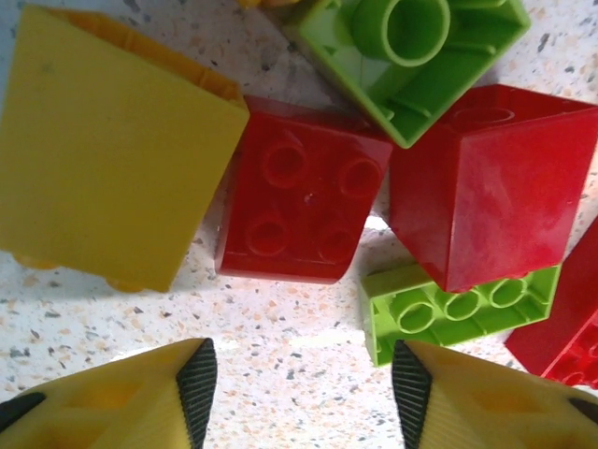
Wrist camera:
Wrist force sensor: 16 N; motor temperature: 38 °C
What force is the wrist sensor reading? 16 N
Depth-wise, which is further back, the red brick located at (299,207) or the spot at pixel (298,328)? the spot at pixel (298,328)
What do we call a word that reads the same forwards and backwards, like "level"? A word that reads the same in both directions is called a palindrome.
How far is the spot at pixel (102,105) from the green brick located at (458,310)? 115 millimeters
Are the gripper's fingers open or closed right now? The gripper is open, with a gap between its two fingers.
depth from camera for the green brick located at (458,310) 119 millimeters
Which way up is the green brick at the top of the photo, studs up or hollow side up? It is turned over with its hollow side facing up.
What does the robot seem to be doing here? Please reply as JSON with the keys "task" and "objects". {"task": "picking up toy bricks", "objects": "plastic building bricks"}
